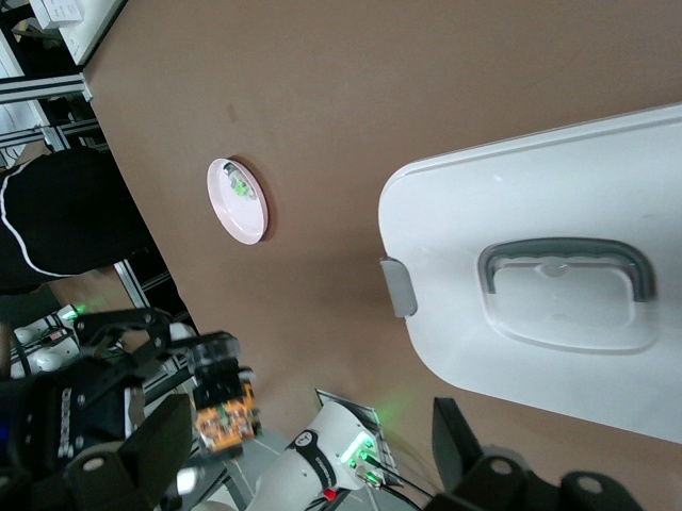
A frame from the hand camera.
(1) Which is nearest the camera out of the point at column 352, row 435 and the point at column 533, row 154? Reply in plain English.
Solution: Measured from the camera, the closer of the point at column 352, row 435 and the point at column 533, row 154 is the point at column 533, row 154.
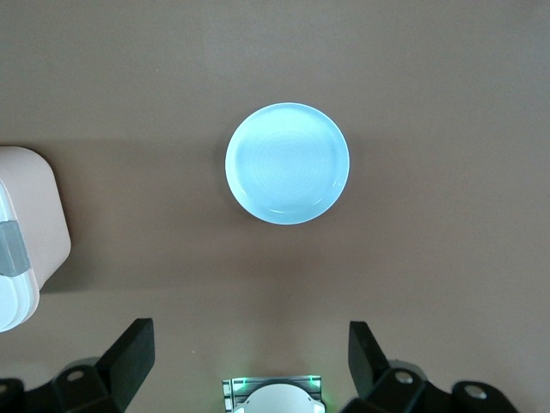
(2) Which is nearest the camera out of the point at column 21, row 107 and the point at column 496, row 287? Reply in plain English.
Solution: Measured from the camera, the closer of the point at column 21, row 107 and the point at column 496, row 287 is the point at column 21, row 107.
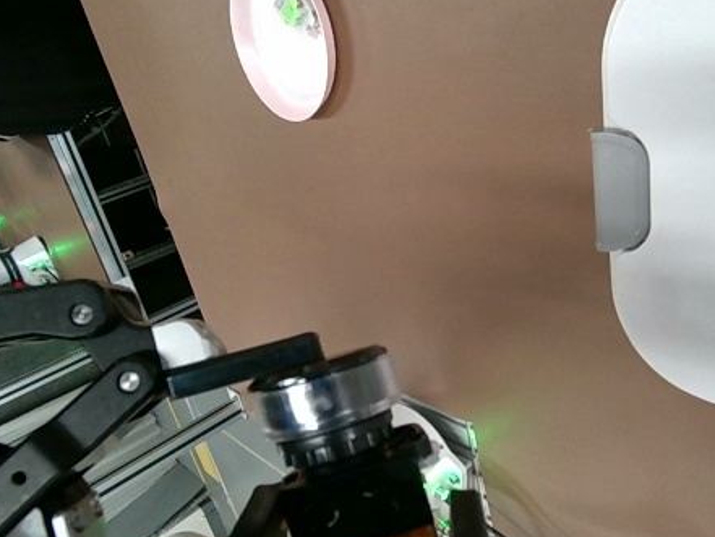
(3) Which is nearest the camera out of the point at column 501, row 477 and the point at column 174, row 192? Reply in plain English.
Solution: Measured from the camera, the closer of the point at column 501, row 477 and the point at column 174, row 192 is the point at column 501, row 477.
